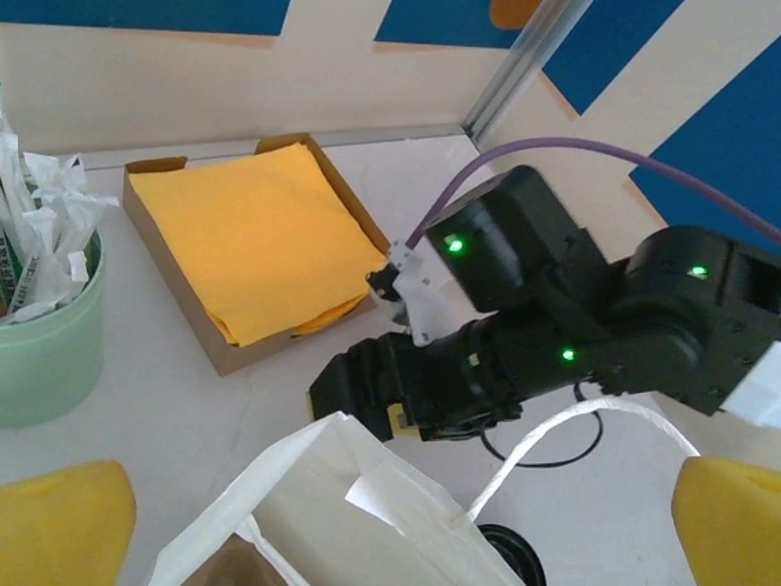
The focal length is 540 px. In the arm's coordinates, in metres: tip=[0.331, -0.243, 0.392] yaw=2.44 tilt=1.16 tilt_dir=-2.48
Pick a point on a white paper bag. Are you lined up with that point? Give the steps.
White paper bag: at (362, 535)
Where the gripper would land if lowered straight down: below the picture
Offset right in the picture: about 0.069 m
Offset up in the picture: about 0.041 m
Picture right, in the arm's axes = (cos(yaw), sin(yaw)) = (cos(2.44), sin(2.44)) = (-0.764, 0.645)
Picture up, in the arm's axes = (-sin(yaw), cos(yaw)) = (-0.645, -0.764)
Move = offset right * picture right + offset up * picture up = 0.069 * (-0.764, 0.645) + 0.041 * (-0.645, -0.764) = (-0.079, 0.013) m
Goal = tip + move = (0.331, -0.243) + (-0.079, 0.013) = (0.252, -0.230) m
Distance to move = sqrt((-0.079)^2 + 0.013^2) = 0.080 m
Lined up (within 0.02 m)? 0.080 >= 0.02, so no
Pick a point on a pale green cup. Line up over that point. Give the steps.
Pale green cup: at (21, 375)
Where the gripper would land if lowered straight down: below the picture
Offset right in the picture: about -0.128 m
Offset up in the picture: about 0.130 m
Picture right, in the arm's axes = (cos(yaw), sin(yaw)) = (cos(2.44), sin(2.44)) = (-0.764, 0.645)
Picture up, in the arm's axes = (-sin(yaw), cos(yaw)) = (-0.645, -0.764)
Move = offset right * picture right + offset up * picture up = -0.128 * (-0.764, 0.645) + 0.130 * (-0.645, -0.764) = (0.014, -0.182) m
Goal = tip + move = (0.331, -0.243) + (0.014, -0.182) = (0.345, -0.425) m
Distance to move = sqrt(0.014^2 + (-0.182)^2) = 0.183 m
Already lined up (within 0.02 m)? 0.183 >= 0.02, so no
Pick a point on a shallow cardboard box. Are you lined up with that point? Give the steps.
Shallow cardboard box: at (229, 356)
Where the gripper would land if lowered straight down: below the picture
Offset right in the picture: about -0.004 m
Offset up in the picture: about 0.201 m
Picture right, in the arm's axes = (cos(yaw), sin(yaw)) = (cos(2.44), sin(2.44)) = (-0.764, 0.645)
Picture up, in the arm's axes = (-sin(yaw), cos(yaw)) = (-0.645, -0.764)
Move = offset right * picture right + offset up * picture up = -0.004 * (-0.764, 0.645) + 0.201 * (-0.645, -0.764) = (-0.127, -0.156) m
Goal = tip + move = (0.331, -0.243) + (-0.127, -0.156) = (0.204, -0.399) m
Distance to move = sqrt((-0.127)^2 + (-0.156)^2) = 0.201 m
Lined up (within 0.02 m)? 0.201 >= 0.02, so no
